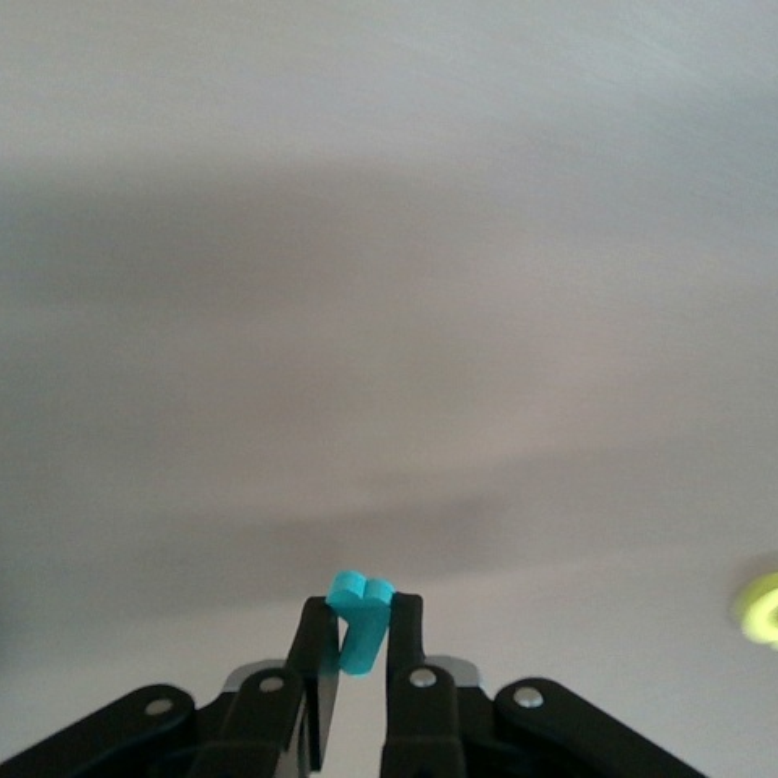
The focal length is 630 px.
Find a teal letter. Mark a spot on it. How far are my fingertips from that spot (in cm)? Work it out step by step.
Where the fingertips would meet: pixel (364, 633), depth ≈ 16.4 cm
Teal letter: pixel (359, 618), depth ≈ 15.5 cm
Ahead = object depth - fingertip depth = 15.5 - 16.4 = -0.9 cm
Right of the fingertips ≈ -0.1 cm
Down from the fingertips ≈ -0.7 cm
Distance = sqrt(ahead^2 + right^2 + down^2) = sqrt((-0.9)^2 + (-0.1)^2 + (-0.7)^2) = 1.1 cm
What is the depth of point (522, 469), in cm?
18.8
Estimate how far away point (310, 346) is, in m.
0.17
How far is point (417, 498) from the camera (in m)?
0.19
